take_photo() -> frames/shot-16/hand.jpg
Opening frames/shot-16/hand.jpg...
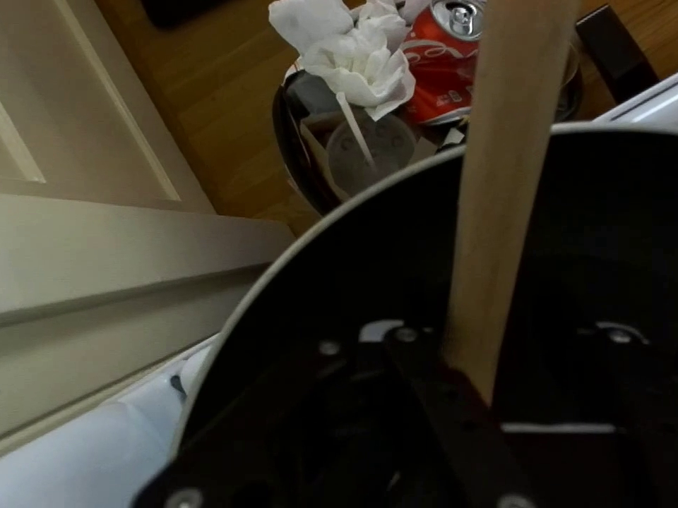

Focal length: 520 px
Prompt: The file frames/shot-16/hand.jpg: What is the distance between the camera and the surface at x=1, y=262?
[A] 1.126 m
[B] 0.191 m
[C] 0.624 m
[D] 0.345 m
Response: D

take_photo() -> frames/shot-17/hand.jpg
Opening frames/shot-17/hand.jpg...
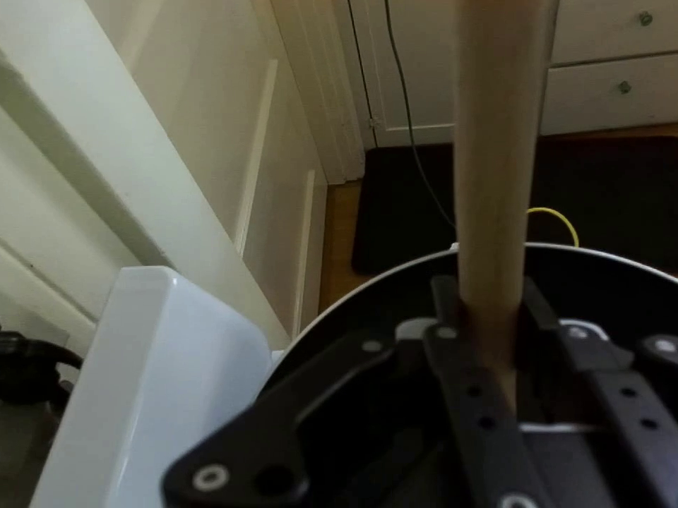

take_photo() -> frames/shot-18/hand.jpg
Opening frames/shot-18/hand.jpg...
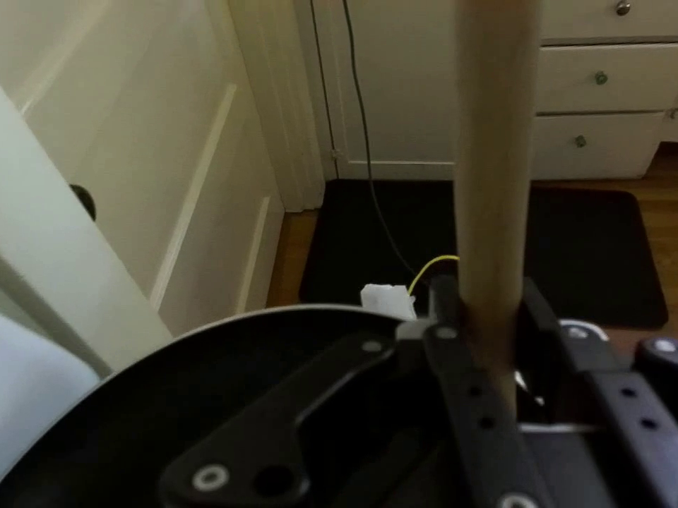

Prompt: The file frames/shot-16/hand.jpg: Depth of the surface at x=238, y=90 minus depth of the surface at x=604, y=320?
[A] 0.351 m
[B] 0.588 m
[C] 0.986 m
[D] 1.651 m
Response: C

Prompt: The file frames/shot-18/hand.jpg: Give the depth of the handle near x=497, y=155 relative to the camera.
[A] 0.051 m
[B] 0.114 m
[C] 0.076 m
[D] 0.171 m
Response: B

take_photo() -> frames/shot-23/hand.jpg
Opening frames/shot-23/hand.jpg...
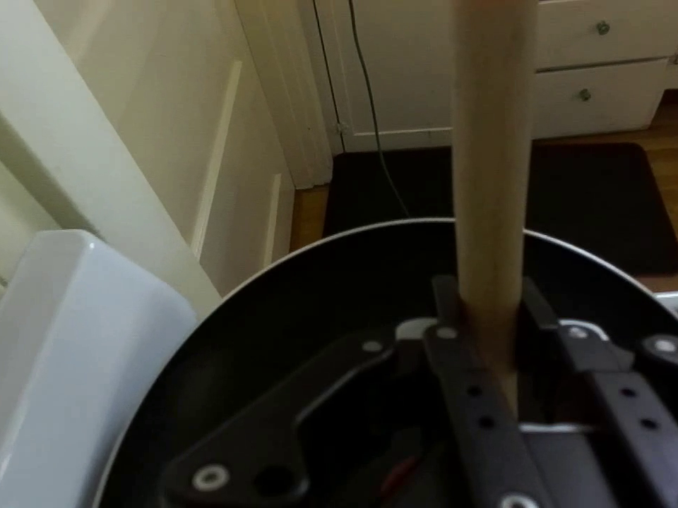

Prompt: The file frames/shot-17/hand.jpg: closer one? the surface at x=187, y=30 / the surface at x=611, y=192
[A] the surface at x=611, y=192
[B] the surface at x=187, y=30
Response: B

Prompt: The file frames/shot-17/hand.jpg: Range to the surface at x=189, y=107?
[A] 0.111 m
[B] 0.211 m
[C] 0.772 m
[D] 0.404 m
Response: C

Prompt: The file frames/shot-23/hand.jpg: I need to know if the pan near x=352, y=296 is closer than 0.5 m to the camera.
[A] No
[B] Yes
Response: B

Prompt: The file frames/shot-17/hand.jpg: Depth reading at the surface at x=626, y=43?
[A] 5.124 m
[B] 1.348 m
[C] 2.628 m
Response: B

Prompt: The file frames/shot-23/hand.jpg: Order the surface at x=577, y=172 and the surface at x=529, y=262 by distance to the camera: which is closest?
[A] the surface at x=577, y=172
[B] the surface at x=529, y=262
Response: B

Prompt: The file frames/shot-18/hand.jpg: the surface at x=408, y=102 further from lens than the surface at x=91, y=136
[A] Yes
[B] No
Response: A

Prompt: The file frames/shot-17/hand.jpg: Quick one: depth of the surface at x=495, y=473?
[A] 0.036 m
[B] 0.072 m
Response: B

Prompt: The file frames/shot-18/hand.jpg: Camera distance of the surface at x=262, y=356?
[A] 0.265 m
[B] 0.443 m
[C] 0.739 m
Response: A

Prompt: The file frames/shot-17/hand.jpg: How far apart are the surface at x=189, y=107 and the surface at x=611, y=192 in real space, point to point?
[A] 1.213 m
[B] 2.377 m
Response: A

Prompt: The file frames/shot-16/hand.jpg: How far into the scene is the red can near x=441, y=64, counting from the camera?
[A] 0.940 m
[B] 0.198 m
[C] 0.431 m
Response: C

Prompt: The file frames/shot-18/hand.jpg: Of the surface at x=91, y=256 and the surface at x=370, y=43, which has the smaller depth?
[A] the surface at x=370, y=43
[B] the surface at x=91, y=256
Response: B

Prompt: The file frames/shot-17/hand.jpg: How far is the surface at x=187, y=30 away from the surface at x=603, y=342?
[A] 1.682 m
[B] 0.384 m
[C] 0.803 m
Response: C

